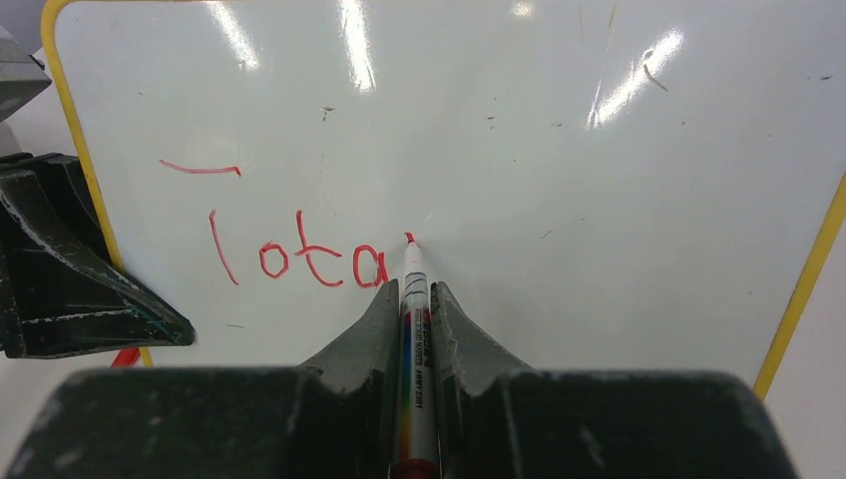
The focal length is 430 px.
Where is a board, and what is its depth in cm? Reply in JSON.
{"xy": [595, 144], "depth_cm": 18.5}
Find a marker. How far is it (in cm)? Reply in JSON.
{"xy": [409, 433], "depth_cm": 8.7}
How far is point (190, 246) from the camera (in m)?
0.244
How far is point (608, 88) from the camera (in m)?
0.173
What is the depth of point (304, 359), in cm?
26.5
